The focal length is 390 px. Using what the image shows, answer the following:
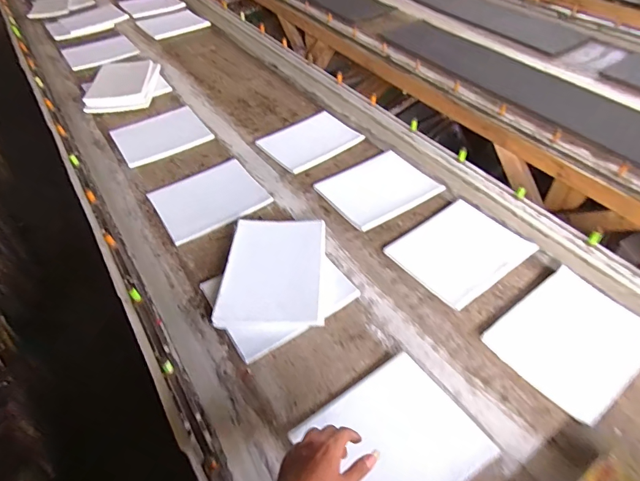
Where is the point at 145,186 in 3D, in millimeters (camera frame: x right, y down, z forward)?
(-480, -148, 1078)

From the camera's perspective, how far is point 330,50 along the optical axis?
200.0 cm

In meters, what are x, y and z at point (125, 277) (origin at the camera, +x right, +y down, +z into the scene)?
(-0.417, 0.080, 0.843)

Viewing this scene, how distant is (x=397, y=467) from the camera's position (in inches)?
23.56

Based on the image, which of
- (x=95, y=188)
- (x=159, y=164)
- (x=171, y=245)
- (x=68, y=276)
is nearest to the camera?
(x=171, y=245)

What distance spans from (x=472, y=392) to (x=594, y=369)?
0.225 metres

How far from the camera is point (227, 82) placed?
141.9cm

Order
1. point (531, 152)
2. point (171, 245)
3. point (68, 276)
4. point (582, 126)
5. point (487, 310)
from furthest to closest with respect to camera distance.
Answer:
point (68, 276) > point (582, 126) > point (531, 152) > point (171, 245) > point (487, 310)

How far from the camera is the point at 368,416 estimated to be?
651 millimetres

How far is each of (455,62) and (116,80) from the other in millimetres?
1387

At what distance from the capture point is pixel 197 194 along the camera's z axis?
40.45 inches

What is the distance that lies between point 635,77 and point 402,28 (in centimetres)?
93.3

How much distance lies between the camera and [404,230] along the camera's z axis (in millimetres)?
950

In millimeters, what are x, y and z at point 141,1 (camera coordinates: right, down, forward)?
(-855, -1146, 1881)

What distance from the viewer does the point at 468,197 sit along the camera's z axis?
1.048 m

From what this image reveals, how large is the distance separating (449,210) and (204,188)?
634mm

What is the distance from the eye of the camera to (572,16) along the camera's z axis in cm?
171.4

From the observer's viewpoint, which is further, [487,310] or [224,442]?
[487,310]

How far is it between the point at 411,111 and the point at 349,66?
0.554 metres

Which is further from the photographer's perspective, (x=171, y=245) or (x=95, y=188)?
(x=95, y=188)

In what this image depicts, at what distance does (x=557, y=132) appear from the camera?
1.178 metres

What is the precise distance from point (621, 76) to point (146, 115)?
1.658m
